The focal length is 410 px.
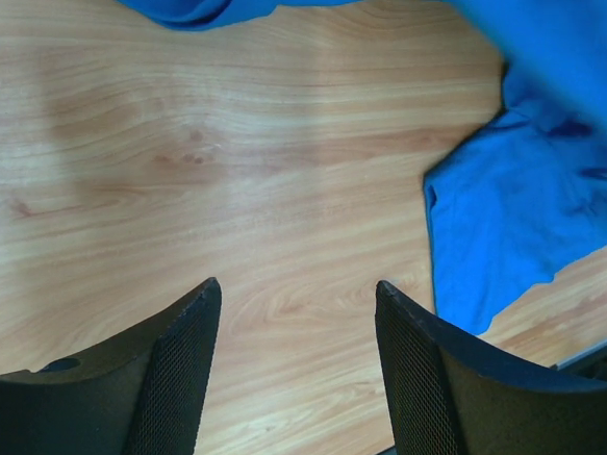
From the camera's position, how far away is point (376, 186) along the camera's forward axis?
246mm

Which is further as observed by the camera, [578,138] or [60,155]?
[578,138]

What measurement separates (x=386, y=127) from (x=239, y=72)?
0.301ft

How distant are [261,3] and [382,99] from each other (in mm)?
85

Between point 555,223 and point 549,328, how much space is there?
0.13 m

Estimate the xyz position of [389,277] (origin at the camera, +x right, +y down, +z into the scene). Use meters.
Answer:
(0.059, 0.034, 0.278)

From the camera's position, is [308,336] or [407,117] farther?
[308,336]

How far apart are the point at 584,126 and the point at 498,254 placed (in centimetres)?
11.2

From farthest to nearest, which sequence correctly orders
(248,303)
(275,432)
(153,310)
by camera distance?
(275,432)
(248,303)
(153,310)

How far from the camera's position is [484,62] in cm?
25.4

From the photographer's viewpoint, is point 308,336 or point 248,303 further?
point 308,336

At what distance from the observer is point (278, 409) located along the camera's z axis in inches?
10.65

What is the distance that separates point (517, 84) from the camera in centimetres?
26.6

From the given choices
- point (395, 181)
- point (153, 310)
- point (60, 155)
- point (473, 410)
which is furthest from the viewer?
point (395, 181)

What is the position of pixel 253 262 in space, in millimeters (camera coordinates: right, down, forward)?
(-28, 20, 224)

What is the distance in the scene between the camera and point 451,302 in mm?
317

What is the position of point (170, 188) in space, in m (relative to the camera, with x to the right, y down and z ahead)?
(-0.062, -0.018, 0.190)

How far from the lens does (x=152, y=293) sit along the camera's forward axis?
20.2 cm

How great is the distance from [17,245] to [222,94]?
0.11 metres

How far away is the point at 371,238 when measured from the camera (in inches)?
10.17

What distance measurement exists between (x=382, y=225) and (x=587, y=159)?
0.19 metres

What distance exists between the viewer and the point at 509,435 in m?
0.06

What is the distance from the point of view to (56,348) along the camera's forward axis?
7.45 inches
